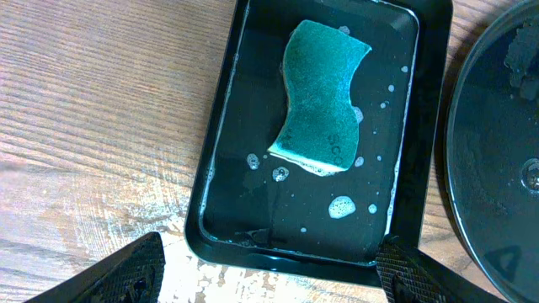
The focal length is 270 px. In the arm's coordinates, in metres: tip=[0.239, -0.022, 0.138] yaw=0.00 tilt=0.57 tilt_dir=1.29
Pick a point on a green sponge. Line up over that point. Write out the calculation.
Green sponge: pixel (324, 96)
Going straight down, the gripper lands at: (240, 205)
Offset right in the picture: about 0.064 m
Offset up in the picture: about 0.091 m
Picture right, in the arm's axes = (cos(yaw), sin(yaw)) = (cos(0.00), sin(0.00)) = (1.000, 0.000)
Picture up, in the arm's axes = (-sin(yaw), cos(yaw)) = (0.000, 1.000)
Move = offset right * picture right + offset up * picture up = 0.064 * (1.000, 0.000) + 0.091 * (0.000, 1.000) = (0.064, 0.091) m
Goal = tip + move = (0.239, -0.022) + (0.064, 0.091) = (0.303, 0.069) m
Length of the move = sqrt(0.064^2 + 0.091^2) = 0.111 m
Lined up before moving (within 0.02 m)? 0.111 >= 0.02, so no
